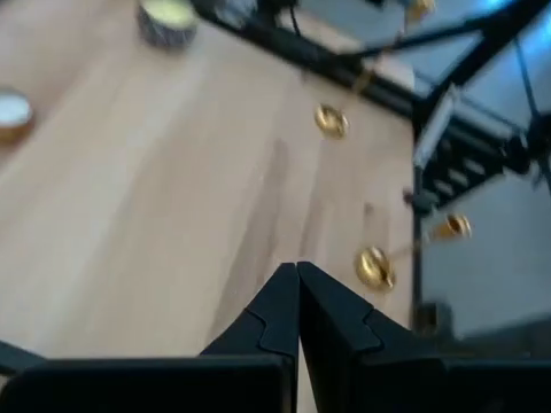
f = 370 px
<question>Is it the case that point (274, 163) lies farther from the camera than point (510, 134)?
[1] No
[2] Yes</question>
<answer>[1]</answer>
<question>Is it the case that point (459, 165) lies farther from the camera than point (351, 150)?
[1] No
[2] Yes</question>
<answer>[2]</answer>
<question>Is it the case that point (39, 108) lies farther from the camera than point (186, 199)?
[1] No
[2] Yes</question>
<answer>[2]</answer>
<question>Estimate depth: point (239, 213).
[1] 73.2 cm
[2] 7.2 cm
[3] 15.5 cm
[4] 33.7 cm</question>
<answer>[4]</answer>
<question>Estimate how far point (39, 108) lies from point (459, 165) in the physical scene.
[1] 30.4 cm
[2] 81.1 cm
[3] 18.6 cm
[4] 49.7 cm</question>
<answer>[2]</answer>
